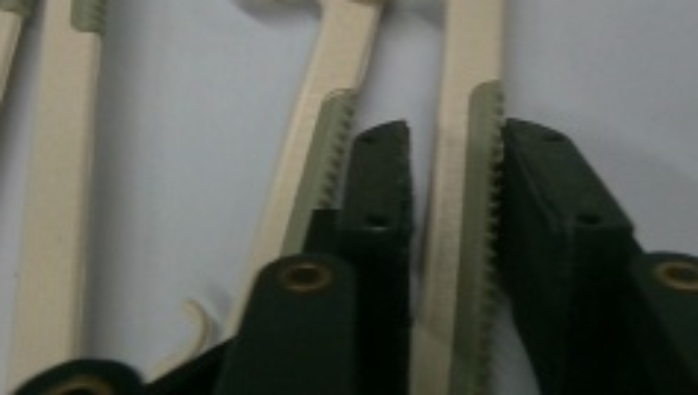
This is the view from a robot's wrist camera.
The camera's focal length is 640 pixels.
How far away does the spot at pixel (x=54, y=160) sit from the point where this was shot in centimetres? Roughly 11.5 cm.
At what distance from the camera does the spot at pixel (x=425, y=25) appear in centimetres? Depth: 10.9 cm.
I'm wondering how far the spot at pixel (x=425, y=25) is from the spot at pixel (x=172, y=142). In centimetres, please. ~5.3 cm
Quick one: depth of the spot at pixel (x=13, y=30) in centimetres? Estimated at 12.9 cm.
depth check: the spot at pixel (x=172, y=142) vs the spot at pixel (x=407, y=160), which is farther The spot at pixel (x=172, y=142) is more distant.
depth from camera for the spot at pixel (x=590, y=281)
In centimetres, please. 7.1 cm from the camera.
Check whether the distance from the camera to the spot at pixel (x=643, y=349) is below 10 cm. Yes.
